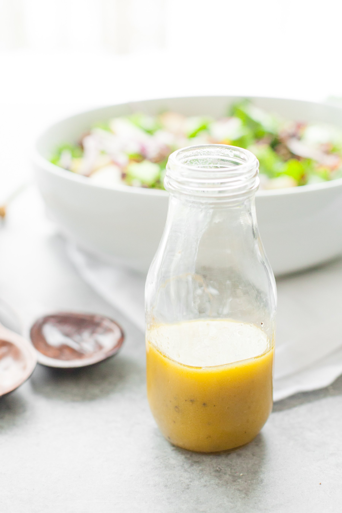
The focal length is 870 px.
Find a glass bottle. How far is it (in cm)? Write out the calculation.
Position in the image: (209, 305)
Edges: (209, 449), (211, 146)
Span in the image = sqrt((211 - 209)^2 + (449 - 146)^2) = 303 px
Physical span ≈ 14.8 cm
Distance from the camera = focal length * physical span / span in the image = 870 * 14.8 / 303 = 42.5 cm
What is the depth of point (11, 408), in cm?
47.1
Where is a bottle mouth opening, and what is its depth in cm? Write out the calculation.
Position in the image: (212, 171)
Edges: (166, 171), (257, 172)
Span in the image = sqrt((257 - 166)^2 + (172 - 171)^2) = 91 px
Physical span ≈ 4.1 cm
Distance from the camera = focal length * physical span / span in the image = 870 * 4.1 / 91 = 39.2 cm
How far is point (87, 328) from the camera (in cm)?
51.6
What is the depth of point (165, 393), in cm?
43.1
